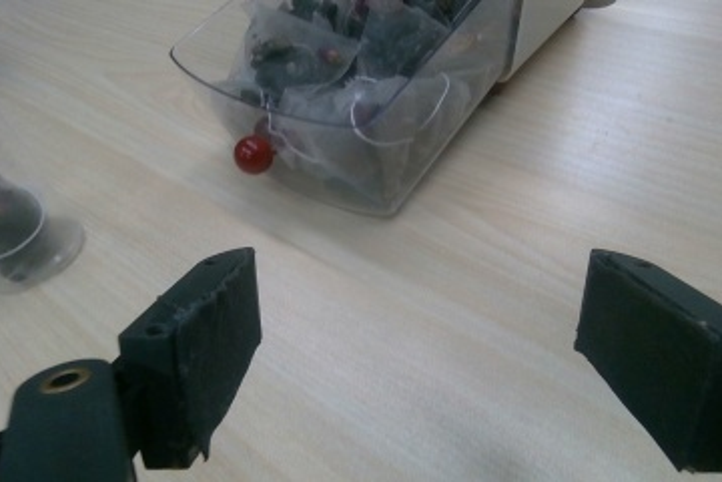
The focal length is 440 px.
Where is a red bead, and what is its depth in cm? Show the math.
Location: (253, 153)
Endpoints: (245, 136), (263, 172)
Size in pixels = √((263 − 245)² + (172 − 136)²) = 40 px
Real size ≈ 1.7 cm
Distance = focal length × real size ÷ size in pixels = 440 × 1.7 ÷ 40 = 18.7 cm
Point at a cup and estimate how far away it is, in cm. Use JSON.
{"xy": [1, 227], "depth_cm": 18.3}
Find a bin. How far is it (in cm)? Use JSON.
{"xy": [355, 91], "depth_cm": 17.8}
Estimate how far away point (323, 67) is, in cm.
21.1
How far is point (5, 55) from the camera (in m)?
0.354
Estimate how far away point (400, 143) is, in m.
0.178
